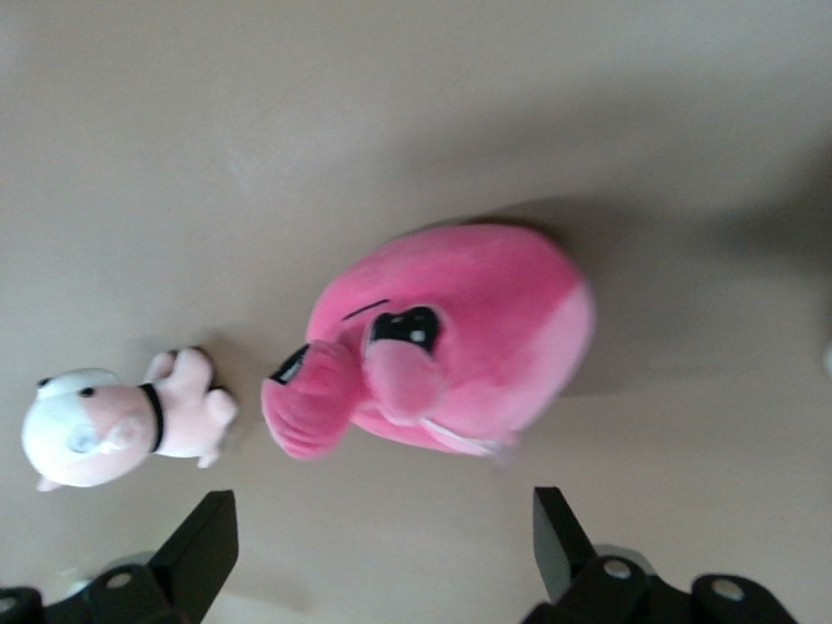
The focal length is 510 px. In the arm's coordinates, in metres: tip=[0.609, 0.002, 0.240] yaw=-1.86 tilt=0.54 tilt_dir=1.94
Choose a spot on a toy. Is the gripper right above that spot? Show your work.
Toy: pixel (442, 339)
Where the gripper would land: (490, 346)
Offset right in the image ≈ -0.014 m
Offset up in the image ≈ 0.016 m
Image right, in the arm's axes = (cos(yaw), sin(yaw)) = (cos(-1.86), sin(-1.86)) = (-0.285, -0.958)
Image up, in the arm's axes = (-sin(yaw), cos(yaw)) = (0.958, -0.285)
Move = offset right · image right + offset up · image up = -0.014 · (-0.285, -0.958) + 0.016 · (0.958, -0.285) = (0.019, 0.009) m
New position = tip + move = (0.609, 0.002) + (0.019, 0.009) = (0.628, 0.011) m
Distance to move = √(0.019² + 0.009²) = 0.021 m
Lined up (within 0.02 m)? 0.021 ≥ 0.02, so no
